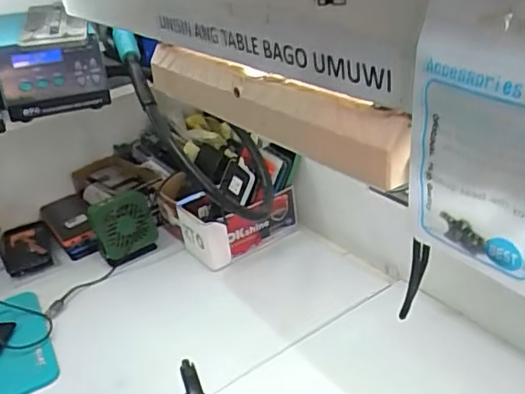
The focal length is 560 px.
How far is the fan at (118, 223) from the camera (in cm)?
97.6
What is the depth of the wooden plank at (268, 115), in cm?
41.7
